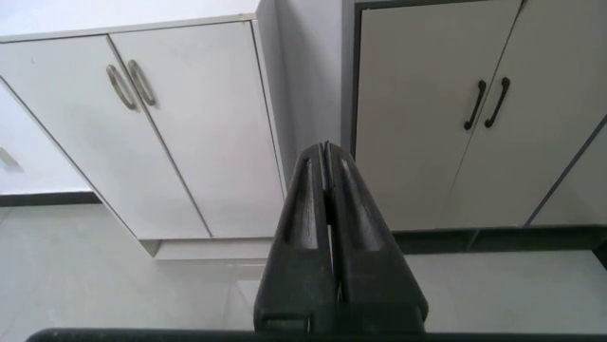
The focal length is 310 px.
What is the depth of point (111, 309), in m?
1.060
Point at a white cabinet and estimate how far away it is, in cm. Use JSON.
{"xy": [142, 123], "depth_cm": 70.2}
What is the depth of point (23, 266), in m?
1.205
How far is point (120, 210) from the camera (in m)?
0.929
